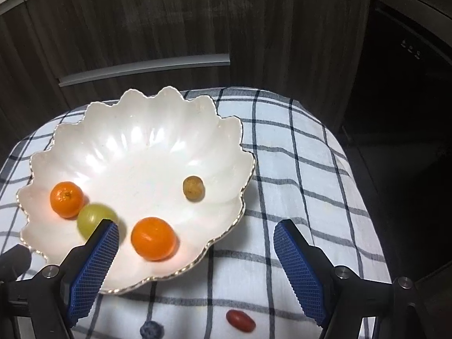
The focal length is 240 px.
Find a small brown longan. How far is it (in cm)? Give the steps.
Position in the image: (193, 189)
Edges: (193, 176), (193, 201)
Span in the image = 201 - 176 = 25 px
Actual span ~ 3.0 cm
Distance from the camera = focal length * actual span / span in the image = 240 * 3.0 / 25 = 28.8 cm
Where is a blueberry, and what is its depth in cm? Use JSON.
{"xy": [152, 330], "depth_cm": 18.1}
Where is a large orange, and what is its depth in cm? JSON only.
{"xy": [66, 195], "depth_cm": 26.5}
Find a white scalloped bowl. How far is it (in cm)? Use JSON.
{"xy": [130, 154], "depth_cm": 35.3}
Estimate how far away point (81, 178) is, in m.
0.323
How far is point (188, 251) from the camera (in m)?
0.227
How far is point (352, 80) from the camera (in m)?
0.632
